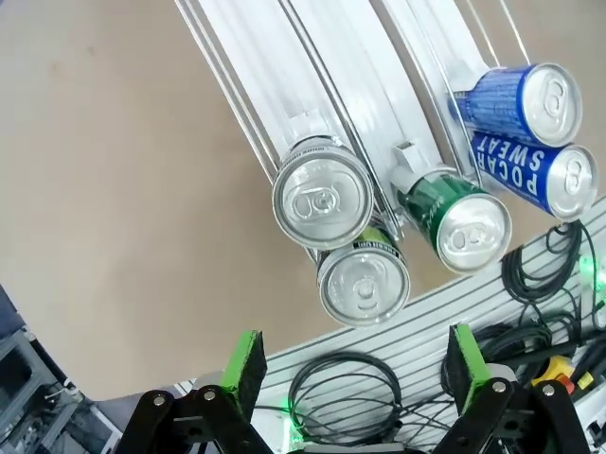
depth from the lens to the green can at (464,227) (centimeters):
18.7
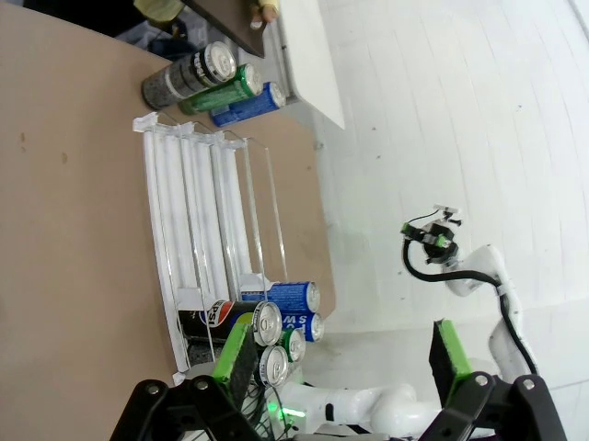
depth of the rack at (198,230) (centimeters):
49.9
